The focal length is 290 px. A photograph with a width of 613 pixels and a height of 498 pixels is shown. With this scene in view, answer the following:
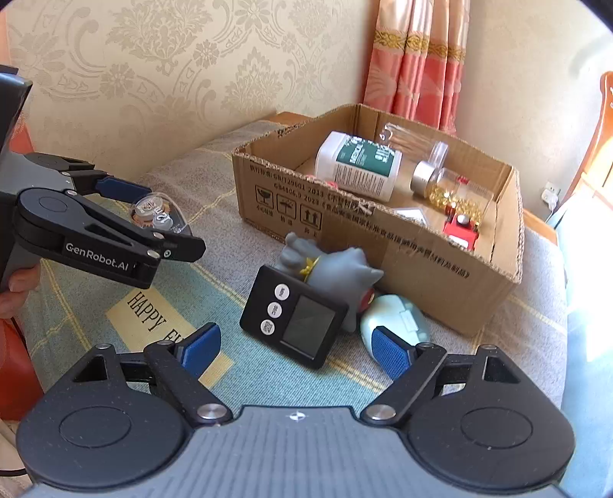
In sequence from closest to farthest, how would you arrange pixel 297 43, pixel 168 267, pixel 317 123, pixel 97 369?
pixel 97 369
pixel 168 267
pixel 317 123
pixel 297 43

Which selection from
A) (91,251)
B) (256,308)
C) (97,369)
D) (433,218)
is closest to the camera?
(97,369)

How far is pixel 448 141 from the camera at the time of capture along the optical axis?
323 mm

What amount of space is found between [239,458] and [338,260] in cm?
16.3

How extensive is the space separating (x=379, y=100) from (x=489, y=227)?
65.7cm

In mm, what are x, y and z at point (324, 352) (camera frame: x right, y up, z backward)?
(18, -59, -184)

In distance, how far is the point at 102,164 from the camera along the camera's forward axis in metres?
0.288

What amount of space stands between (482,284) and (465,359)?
0.106 metres

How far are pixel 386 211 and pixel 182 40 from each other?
1.172ft

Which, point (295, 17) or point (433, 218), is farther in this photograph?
point (295, 17)

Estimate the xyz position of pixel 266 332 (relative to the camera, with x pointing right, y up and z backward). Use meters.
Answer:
(-0.022, -0.049, -0.195)

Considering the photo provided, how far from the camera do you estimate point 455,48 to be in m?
0.656

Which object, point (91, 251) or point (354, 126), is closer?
point (91, 251)

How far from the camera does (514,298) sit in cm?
23.1

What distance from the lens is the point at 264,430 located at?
2.02 inches

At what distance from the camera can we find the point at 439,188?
27.5cm

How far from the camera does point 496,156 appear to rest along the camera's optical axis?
3.416ft

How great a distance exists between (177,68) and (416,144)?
33.9 cm

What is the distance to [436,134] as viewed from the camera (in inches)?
12.86

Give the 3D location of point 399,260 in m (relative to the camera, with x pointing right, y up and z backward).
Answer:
(0.073, 0.002, -0.196)

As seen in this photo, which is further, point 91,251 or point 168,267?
point 168,267

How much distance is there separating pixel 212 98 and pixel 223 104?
0.030 metres

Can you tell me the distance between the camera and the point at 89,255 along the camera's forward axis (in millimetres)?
105
